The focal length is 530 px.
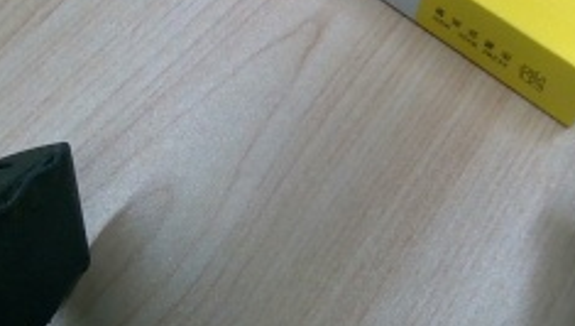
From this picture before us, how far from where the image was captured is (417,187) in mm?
101

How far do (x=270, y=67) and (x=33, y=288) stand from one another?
2.48 inches

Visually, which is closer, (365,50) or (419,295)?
(419,295)

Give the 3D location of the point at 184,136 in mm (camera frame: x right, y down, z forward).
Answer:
(-20, -5, 106)

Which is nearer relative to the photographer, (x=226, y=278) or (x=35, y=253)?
(x=35, y=253)

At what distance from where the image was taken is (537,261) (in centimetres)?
9.4

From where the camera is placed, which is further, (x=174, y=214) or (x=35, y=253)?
(x=174, y=214)

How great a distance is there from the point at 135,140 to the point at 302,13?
0.04 m

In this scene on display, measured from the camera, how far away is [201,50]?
0.375 feet

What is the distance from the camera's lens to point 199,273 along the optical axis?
0.10 m

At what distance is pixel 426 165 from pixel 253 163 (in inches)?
1.33

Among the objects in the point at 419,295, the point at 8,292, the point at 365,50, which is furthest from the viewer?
the point at 365,50

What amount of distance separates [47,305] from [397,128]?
6.9cm

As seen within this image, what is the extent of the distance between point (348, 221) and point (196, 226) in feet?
0.09

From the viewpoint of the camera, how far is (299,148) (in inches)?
4.12

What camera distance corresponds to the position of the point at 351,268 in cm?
9.5

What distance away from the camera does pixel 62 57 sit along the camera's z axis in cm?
11.4

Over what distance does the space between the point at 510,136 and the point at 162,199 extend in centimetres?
6.9

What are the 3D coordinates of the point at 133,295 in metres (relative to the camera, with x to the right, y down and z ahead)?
(-0.027, 0.023, 0.094)

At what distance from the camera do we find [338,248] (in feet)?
0.32

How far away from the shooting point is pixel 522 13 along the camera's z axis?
98 millimetres

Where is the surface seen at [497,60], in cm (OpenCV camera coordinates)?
(4.2, -2.1, 10.6)

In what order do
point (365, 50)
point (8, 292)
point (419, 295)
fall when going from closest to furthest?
point (8, 292) < point (419, 295) < point (365, 50)
